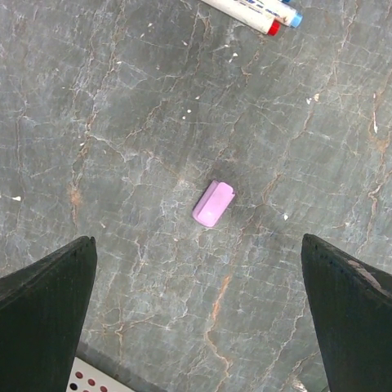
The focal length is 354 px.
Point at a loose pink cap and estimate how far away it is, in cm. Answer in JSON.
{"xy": [214, 203], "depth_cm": 31.4}
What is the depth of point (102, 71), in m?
0.304
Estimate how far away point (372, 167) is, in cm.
31.7
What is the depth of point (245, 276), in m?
0.349
